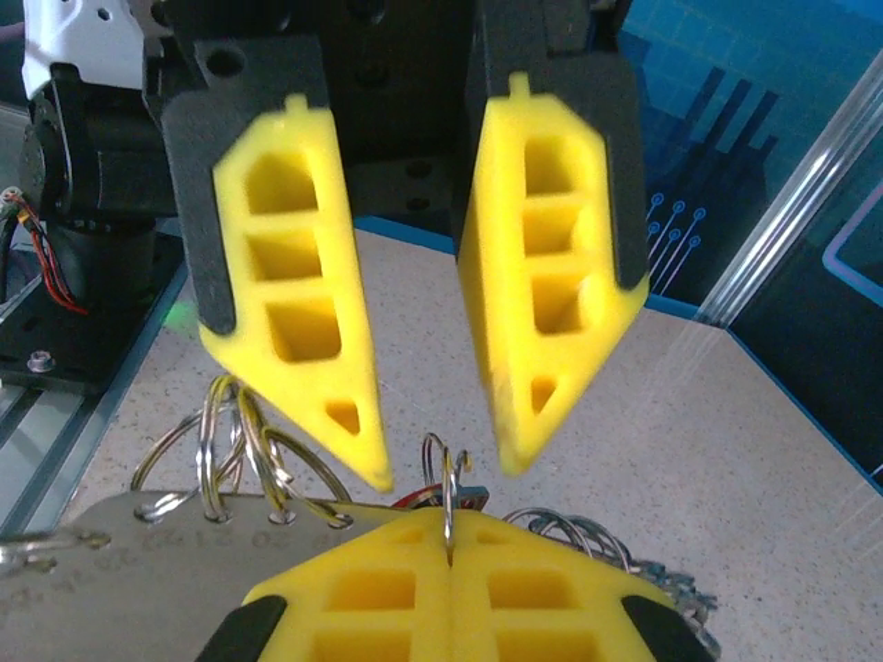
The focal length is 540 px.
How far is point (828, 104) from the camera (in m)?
0.70
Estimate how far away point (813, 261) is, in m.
0.74
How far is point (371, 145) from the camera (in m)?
0.12
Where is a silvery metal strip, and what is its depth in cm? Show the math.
Pixel: (857, 123)
Edges: (786, 181), (820, 205)
Size in the image = sqrt((820 - 786)**2 + (205 - 181)**2) = 42 px
Real size ~ 5.6 cm
Distance = focal length * real size / size in the image = 540 * 5.6 / 42 = 72.0 cm
